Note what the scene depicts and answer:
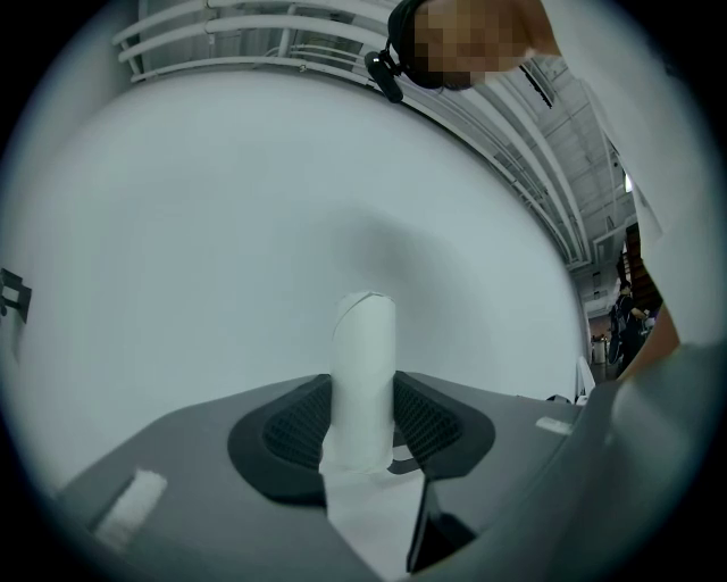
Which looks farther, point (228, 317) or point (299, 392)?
point (228, 317)

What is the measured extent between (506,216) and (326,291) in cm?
109.2

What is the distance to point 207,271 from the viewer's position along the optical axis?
0.206 metres

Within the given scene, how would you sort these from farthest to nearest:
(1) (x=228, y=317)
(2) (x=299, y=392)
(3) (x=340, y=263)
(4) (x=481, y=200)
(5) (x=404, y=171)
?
(4) (x=481, y=200), (5) (x=404, y=171), (3) (x=340, y=263), (1) (x=228, y=317), (2) (x=299, y=392)

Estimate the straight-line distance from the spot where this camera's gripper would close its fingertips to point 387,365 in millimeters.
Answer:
8

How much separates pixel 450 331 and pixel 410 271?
0.159 m

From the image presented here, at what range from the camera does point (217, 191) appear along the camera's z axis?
9.70 inches

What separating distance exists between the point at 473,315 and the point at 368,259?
30.5 cm

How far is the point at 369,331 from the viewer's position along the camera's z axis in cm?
11.6

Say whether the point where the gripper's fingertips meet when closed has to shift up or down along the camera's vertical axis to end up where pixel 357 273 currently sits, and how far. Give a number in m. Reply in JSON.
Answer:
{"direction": "up", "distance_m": 0.080}

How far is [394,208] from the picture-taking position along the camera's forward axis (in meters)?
0.401

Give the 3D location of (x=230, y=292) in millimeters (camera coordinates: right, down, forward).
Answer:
(-199, 6, 213)

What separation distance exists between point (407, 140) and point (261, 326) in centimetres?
86.6

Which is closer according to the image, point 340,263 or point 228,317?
point 228,317

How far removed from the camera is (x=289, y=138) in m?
0.356

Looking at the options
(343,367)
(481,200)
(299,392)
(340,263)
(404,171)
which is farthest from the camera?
(481,200)

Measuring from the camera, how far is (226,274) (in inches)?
8.54

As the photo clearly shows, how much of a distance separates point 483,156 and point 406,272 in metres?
1.337

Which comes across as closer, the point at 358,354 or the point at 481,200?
the point at 358,354

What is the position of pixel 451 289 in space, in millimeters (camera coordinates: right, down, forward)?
(207, 2, 388)

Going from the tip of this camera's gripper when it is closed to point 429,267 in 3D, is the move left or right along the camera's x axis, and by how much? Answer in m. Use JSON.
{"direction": "right", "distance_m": 0.140}

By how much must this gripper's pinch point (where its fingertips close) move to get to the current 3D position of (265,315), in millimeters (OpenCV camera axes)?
(-153, -15, 114)

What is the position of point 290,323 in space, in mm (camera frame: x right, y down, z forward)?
(-110, 51, 235)

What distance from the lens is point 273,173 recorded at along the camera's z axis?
0.990 feet

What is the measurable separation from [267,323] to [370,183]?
1.303 feet

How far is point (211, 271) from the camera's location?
0.687 ft

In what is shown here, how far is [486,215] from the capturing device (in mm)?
643
